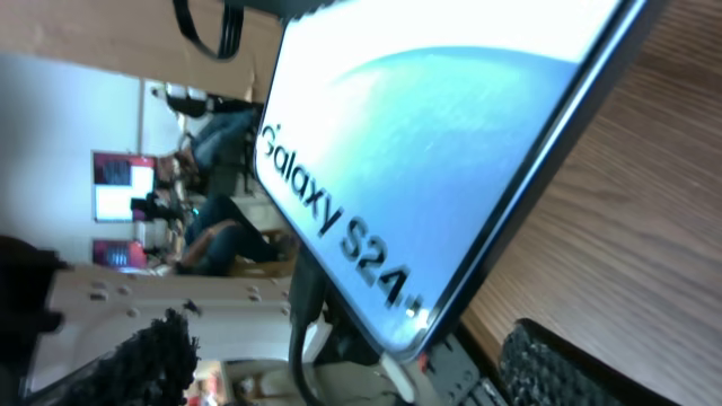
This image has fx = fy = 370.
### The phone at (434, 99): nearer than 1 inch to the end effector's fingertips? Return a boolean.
false

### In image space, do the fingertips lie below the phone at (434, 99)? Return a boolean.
true

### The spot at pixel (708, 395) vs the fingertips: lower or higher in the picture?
lower

